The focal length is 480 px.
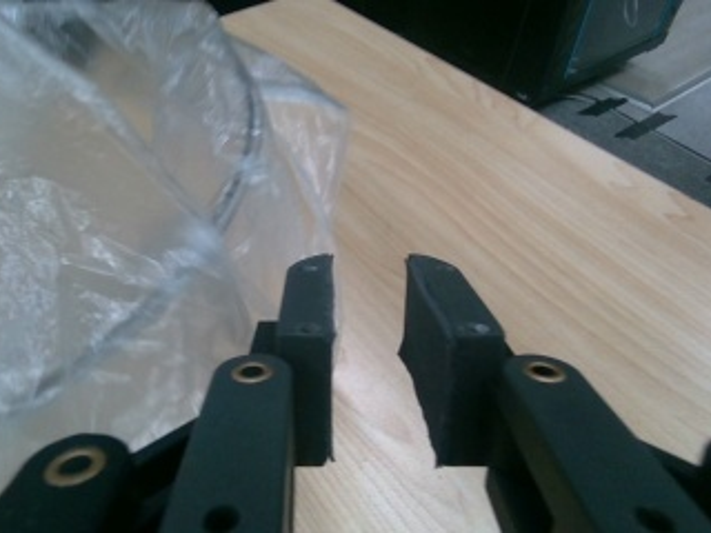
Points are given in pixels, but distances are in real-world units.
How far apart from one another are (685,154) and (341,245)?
4.791ft

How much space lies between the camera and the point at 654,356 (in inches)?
9.72

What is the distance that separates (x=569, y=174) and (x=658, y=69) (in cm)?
170.5

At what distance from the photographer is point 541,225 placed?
306 mm

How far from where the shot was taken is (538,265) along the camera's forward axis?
0.936 ft

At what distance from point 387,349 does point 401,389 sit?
0.075ft

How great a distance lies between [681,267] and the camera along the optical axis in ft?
0.932

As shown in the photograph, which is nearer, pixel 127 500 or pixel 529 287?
pixel 127 500

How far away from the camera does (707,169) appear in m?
1.344

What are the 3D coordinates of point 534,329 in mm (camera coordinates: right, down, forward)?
(93, 33, 257)

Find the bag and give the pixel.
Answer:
(27, 223)

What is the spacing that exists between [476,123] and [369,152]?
90 mm

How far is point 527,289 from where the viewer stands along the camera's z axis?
27.3cm

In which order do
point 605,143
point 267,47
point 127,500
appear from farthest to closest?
point 605,143
point 267,47
point 127,500

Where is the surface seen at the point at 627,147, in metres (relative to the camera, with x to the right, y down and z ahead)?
(0.771, -0.338, 1.408)

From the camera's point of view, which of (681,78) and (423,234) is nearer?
(423,234)

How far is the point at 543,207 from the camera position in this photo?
31.6cm

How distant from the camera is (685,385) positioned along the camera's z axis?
0.776ft
